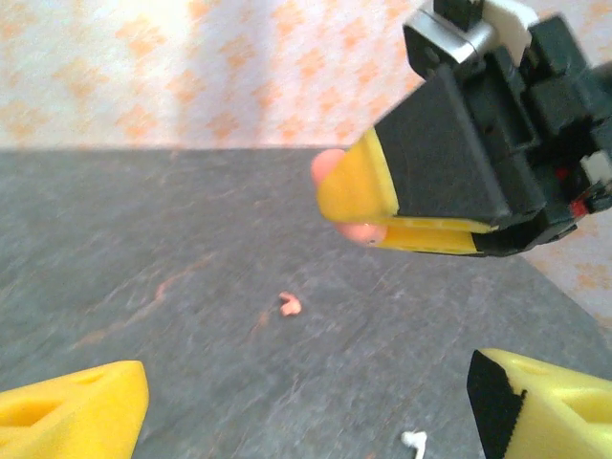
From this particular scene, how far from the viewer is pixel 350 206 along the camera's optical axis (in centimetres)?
14.7

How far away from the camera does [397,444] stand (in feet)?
1.16

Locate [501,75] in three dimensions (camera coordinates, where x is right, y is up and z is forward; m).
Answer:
(0.072, 0.056, 0.133)

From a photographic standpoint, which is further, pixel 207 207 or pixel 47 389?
pixel 207 207

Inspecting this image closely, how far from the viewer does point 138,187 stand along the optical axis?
510 millimetres

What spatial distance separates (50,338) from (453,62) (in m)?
0.37

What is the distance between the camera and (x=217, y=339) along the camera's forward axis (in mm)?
376

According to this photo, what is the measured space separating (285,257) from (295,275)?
0.03 meters

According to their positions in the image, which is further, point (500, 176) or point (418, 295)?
point (418, 295)

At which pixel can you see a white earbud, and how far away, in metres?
(413, 442), 0.352 metres

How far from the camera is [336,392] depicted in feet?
1.23

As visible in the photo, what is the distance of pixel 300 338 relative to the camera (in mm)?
411

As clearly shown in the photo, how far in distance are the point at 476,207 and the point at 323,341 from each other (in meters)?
0.32

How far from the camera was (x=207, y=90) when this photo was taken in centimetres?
59.0

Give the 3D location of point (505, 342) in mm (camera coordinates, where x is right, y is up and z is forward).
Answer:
(281, -155, 513)

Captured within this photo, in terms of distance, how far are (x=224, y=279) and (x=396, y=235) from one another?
282 millimetres

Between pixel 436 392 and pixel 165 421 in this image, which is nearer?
pixel 165 421

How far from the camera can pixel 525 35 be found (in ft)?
0.51
